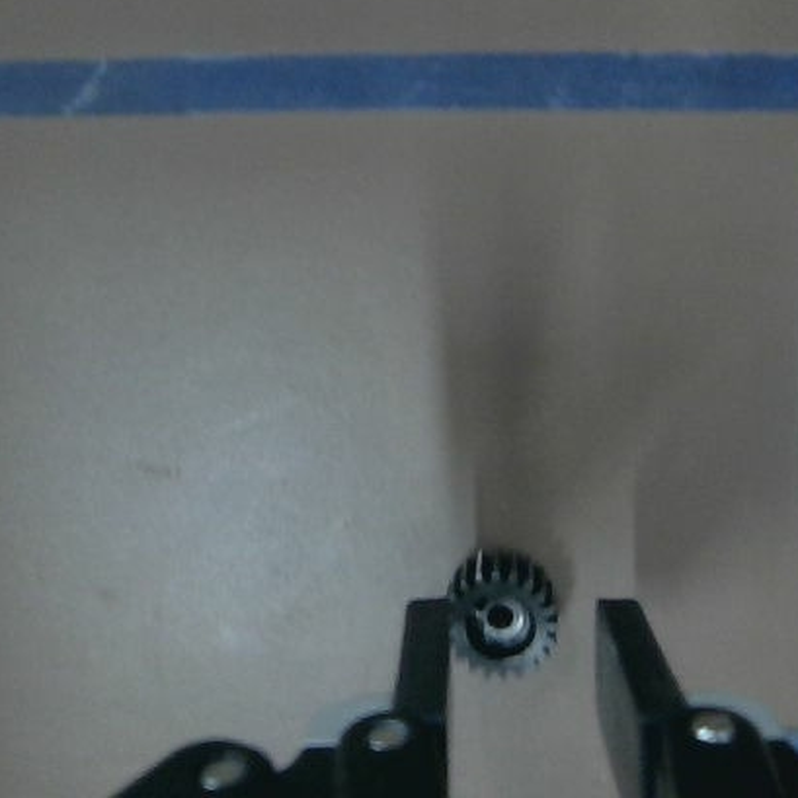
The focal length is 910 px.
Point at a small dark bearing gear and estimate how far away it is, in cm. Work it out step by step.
Location: (504, 621)
Endpoints: (503, 551), (503, 674)
Size in the image = 674 - 551 = 123 px
True size ≈ 2.4 cm
Depth = focal length × true size / size in the image = 910 × 2.4 / 123 = 17.8 cm
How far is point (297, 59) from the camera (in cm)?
16.6
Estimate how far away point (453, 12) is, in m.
0.163
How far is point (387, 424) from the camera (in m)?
0.175
